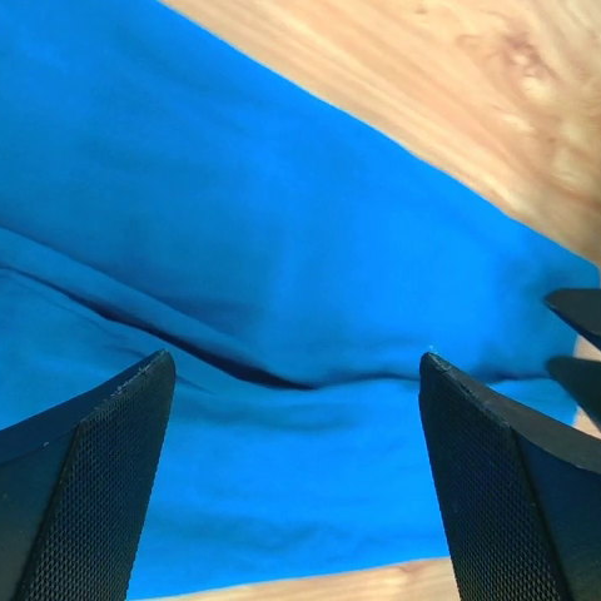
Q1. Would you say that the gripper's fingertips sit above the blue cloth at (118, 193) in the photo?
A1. No.

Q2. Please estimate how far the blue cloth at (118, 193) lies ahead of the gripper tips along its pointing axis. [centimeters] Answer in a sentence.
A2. The gripper's remaining advance to be level with the blue cloth at (118, 193) is 5.1 cm.

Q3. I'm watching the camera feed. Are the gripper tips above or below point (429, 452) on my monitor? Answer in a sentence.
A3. In the image, the gripper tips are above point (429, 452).

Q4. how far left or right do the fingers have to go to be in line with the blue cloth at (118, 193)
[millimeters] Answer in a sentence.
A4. Taken left-right from the claw, the blue cloth at (118, 193) is located 59 mm to the left.

